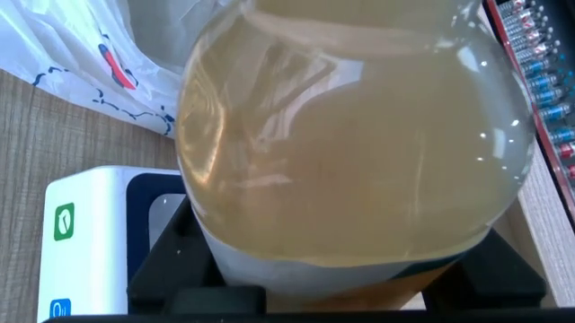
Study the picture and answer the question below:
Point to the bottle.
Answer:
[349, 143]

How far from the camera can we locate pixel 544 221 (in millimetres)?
234

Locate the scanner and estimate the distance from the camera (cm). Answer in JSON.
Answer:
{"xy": [90, 234], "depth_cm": 13.8}

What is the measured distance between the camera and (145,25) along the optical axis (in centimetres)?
25.2

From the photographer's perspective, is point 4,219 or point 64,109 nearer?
point 4,219

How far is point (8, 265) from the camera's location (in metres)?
0.143

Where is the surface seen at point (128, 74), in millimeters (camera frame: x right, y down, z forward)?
(-100, -53, 181)

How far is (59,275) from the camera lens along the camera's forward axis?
0.141m

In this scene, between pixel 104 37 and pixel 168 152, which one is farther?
pixel 168 152

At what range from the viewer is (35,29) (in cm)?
16.1

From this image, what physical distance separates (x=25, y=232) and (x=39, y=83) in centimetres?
8.2

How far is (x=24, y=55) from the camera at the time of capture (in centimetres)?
15.8

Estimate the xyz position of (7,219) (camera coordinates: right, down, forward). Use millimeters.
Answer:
(-143, 30, 147)

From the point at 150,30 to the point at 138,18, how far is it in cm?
1.2

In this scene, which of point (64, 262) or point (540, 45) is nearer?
point (64, 262)

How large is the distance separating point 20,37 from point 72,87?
3.2 centimetres

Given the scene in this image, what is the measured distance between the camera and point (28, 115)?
0.166m

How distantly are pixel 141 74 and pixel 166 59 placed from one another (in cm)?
8.8

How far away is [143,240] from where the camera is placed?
14.4cm
